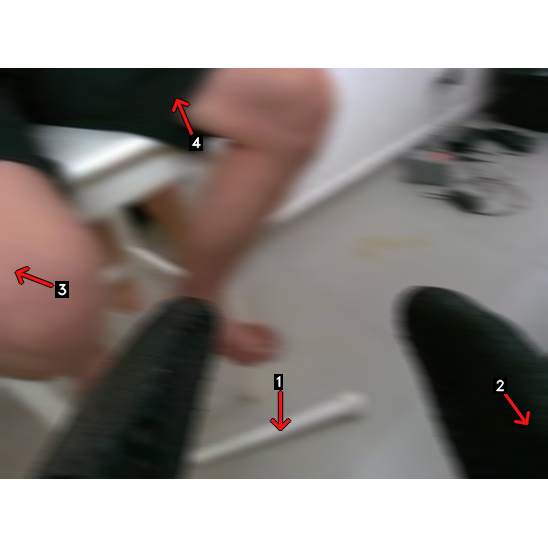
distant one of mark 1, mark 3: mark 1
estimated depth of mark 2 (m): 0.06
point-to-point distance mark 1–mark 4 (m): 0.68
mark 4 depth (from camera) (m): 0.41
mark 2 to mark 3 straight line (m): 0.23
